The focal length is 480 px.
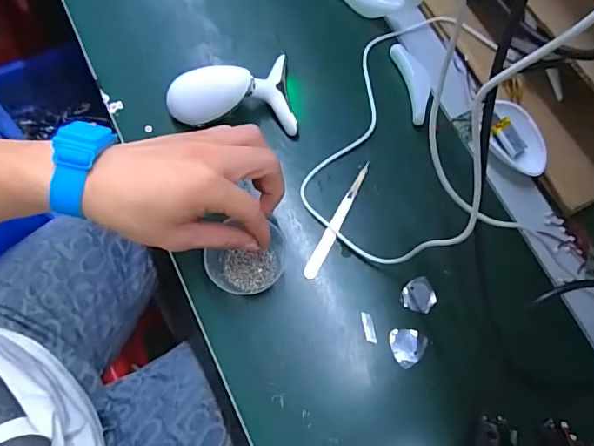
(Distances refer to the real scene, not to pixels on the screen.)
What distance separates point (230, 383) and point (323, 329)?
0.09m

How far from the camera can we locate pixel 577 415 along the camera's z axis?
0.39 metres

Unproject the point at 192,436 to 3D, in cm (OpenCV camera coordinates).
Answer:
(-10.9, 22.4, 52.0)

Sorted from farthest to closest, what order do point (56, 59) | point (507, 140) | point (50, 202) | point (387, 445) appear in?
point (56, 59), point (507, 140), point (387, 445), point (50, 202)

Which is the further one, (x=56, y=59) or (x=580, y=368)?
(x=56, y=59)

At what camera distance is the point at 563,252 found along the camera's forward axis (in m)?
0.43

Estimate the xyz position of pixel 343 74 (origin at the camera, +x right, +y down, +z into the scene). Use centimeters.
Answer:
(5.0, -16.0, 52.2)

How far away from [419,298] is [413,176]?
0.11m

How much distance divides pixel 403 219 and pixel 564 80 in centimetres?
21.9

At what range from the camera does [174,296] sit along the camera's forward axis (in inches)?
33.78

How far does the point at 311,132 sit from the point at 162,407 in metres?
0.33

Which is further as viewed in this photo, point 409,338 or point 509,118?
point 509,118

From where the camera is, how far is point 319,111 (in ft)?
1.65

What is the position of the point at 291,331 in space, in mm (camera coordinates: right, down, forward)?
(-4, 93, 416)

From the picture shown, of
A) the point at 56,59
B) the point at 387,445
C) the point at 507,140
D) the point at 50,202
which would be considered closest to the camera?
the point at 50,202

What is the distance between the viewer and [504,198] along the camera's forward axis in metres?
0.45

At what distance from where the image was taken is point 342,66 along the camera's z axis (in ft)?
1.73

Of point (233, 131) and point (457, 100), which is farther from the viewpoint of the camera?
point (457, 100)

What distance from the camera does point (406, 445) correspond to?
38.7cm

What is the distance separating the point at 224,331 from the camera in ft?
1.36

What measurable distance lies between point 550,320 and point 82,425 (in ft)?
1.40

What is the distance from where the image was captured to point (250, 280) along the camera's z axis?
41.1 centimetres

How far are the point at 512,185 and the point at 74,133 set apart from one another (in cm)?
37.7
